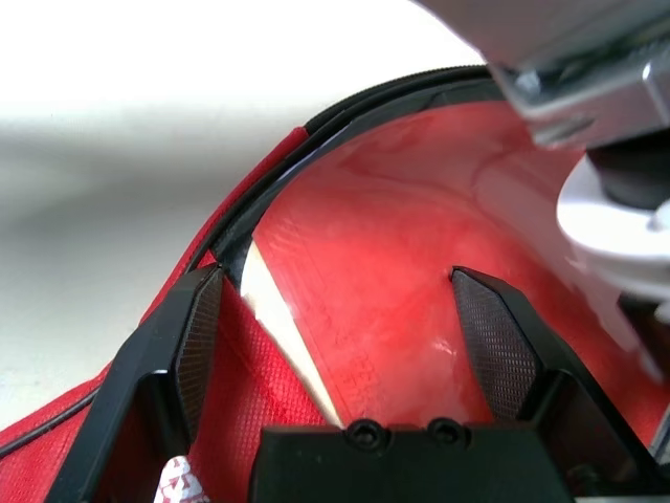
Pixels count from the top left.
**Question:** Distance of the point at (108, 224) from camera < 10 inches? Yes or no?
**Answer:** yes

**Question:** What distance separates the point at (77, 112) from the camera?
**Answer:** 5.4 inches

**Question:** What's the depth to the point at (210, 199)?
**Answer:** 5.1 inches

